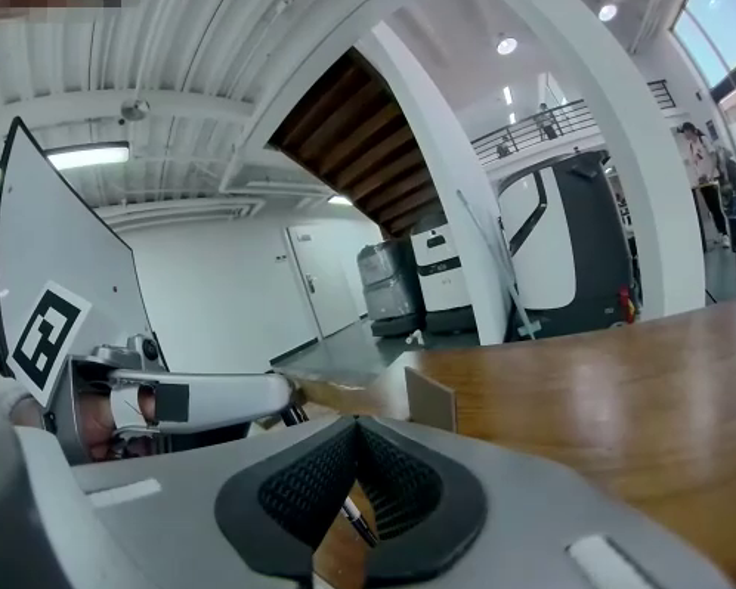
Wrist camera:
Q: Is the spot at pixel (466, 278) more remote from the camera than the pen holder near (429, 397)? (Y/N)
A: Y
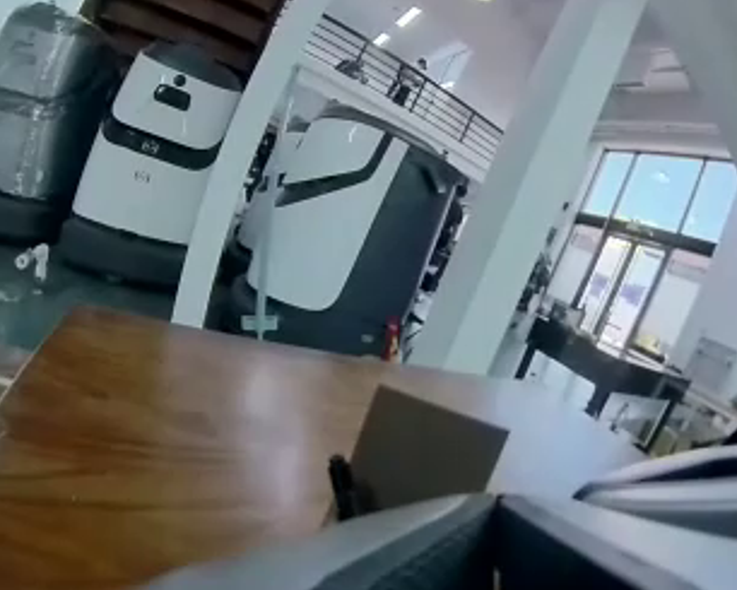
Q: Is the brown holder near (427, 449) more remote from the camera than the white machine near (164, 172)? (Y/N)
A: N
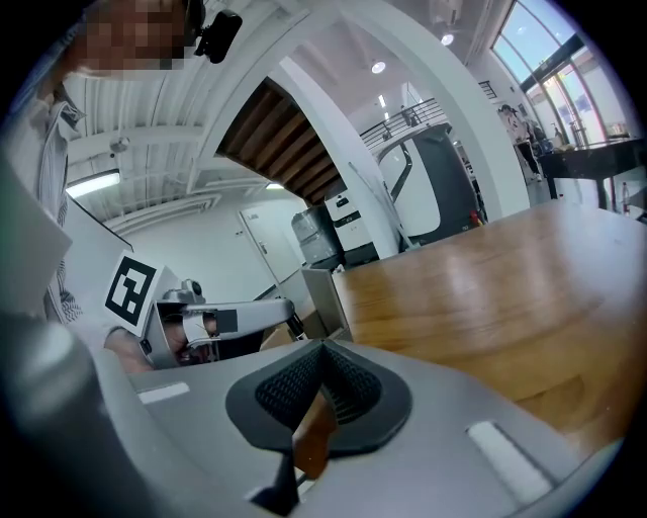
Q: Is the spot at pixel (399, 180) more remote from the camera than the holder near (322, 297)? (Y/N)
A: Y
